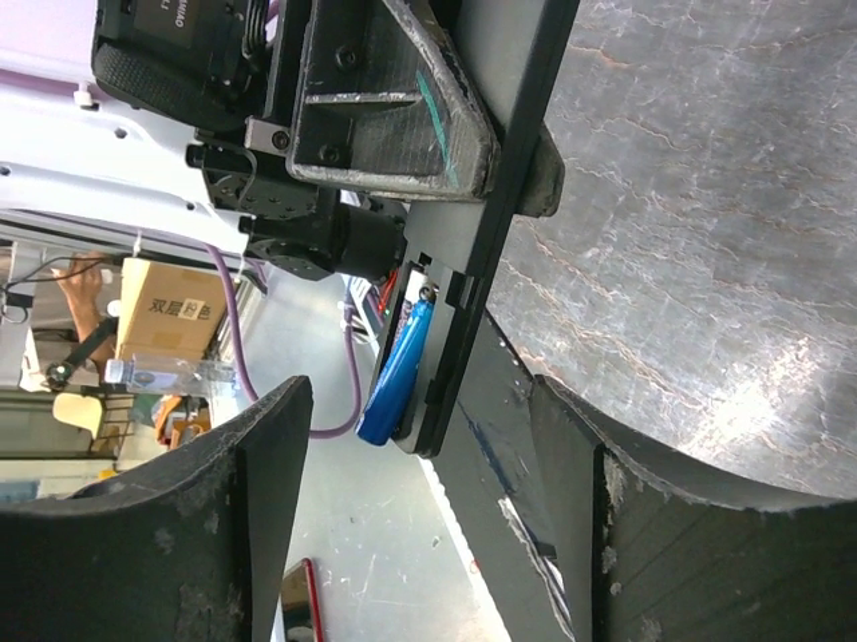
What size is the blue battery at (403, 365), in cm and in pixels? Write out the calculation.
Physical size ≈ 4.3 cm
Opposite edges: (369, 443), (432, 302)
Apparent size = √((432 - 369)² + (443 - 302)²) = 154 px
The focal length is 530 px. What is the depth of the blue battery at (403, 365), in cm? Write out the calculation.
Distance = focal length × physical size / apparent size = 530 × 4.3 / 154 = 14.8 cm
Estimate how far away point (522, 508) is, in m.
0.334
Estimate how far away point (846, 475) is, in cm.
20.8
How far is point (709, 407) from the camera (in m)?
0.254
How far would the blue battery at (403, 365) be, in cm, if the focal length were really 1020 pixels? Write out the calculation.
Distance = focal length × physical size / apparent size = 1020 × 4.3 / 154 = 28.5 cm
